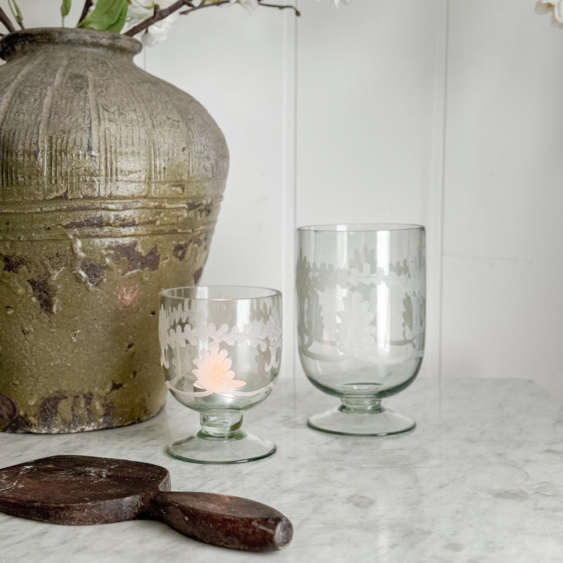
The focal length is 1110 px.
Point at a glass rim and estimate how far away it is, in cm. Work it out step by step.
Position in the image: (360, 227)
Edge pixels: (297, 228), (423, 226)
Span in pixels = sqrt((423 - 297)^2 + (228 - 226)^2) = 126 px
True span ≈ 11.7 cm
Depth = focal length * true span / span in pixels = 1110 * 11.7 / 126 = 103.1 cm
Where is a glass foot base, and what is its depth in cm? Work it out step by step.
Position in the image: (361, 423)
Edge pixels: (307, 421), (415, 424)
Span in pixels = sqrt((415 - 307)^2 + (424 - 421)^2) = 108 px
True span ≈ 9.3 cm
Depth = focal length * true span / span in pixels = 1110 * 9.3 / 108 = 95.6 cm
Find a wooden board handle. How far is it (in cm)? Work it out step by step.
Position in the image: (223, 520)
Edge pixels: (150, 504), (291, 535)
Span in pixels = sqrt((291 - 150)^2 + (535 - 504)^2) = 144 px
True span ≈ 9.4 cm
Depth = focal length * true span / span in pixels = 1110 * 9.4 / 144 = 72.5 cm
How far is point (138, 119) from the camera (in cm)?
88.1
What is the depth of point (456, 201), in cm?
119.2
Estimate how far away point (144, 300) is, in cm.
92.3
